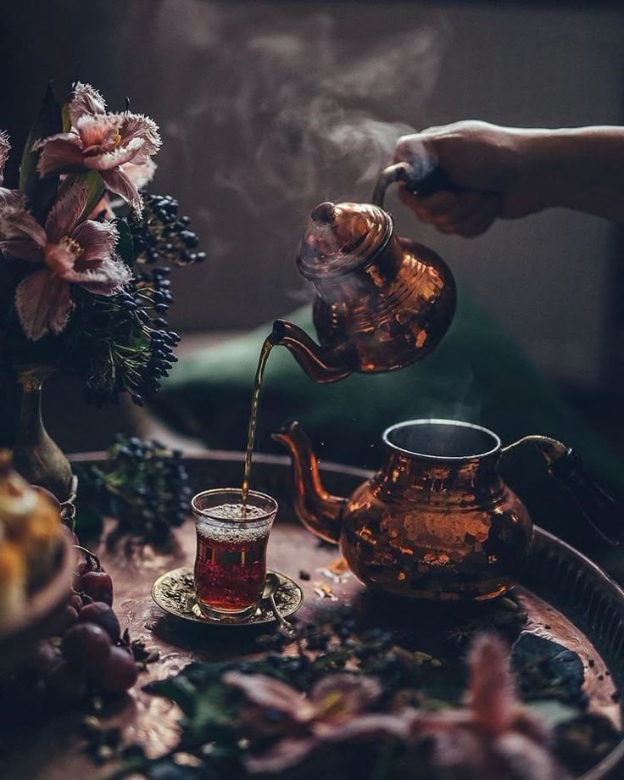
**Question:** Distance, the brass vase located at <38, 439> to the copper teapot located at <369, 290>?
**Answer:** 25.4 cm

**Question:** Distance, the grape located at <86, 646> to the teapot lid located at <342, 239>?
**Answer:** 31.0 cm

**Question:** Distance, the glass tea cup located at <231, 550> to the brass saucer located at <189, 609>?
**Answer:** 5.5 cm

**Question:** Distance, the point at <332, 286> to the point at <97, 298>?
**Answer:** 15.7 cm

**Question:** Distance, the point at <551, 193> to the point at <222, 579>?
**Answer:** 45.9 cm

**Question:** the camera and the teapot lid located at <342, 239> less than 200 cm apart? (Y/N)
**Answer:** Y

